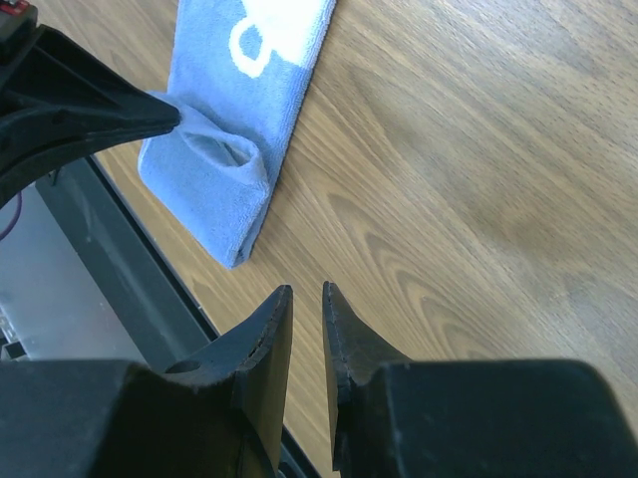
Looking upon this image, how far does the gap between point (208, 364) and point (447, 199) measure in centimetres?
16.8

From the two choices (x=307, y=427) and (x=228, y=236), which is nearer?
(x=228, y=236)

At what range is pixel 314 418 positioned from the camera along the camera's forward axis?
0.315 metres

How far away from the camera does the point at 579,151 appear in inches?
6.73

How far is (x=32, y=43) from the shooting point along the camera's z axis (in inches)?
7.64

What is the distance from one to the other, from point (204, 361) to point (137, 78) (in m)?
0.339

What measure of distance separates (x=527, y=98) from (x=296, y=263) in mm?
175

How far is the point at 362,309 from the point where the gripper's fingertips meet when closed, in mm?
118

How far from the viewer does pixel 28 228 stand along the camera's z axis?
0.569m

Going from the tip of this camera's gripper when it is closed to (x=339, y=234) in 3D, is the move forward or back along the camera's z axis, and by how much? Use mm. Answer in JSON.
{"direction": "forward", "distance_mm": 107}

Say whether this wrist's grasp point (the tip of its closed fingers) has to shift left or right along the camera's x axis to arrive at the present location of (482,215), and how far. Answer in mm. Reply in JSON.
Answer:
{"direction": "right", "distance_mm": 88}

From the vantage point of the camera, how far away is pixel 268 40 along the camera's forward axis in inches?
9.45

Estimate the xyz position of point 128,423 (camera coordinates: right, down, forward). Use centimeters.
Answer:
(-1.6, 1.5, 3.2)

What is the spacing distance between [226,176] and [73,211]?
30.1 cm

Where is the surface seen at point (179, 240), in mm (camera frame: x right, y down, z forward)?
(-129, -1, 361)

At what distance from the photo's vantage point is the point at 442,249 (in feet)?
0.717

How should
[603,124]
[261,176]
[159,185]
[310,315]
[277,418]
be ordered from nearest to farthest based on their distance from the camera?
[277,418] → [603,124] → [261,176] → [310,315] → [159,185]

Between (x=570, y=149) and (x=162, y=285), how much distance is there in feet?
1.185

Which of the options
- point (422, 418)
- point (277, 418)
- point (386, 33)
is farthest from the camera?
point (386, 33)

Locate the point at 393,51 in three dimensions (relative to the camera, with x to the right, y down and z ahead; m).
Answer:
(0.038, -0.101, 0.207)

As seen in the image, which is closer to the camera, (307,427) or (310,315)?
(310,315)

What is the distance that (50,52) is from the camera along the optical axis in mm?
212

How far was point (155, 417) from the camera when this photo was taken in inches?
1.43

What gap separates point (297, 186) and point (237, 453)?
216 millimetres

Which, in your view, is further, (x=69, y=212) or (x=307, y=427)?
(x=69, y=212)

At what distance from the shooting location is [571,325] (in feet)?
0.623

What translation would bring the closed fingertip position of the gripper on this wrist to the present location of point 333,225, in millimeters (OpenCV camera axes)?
(13, -30, 108)
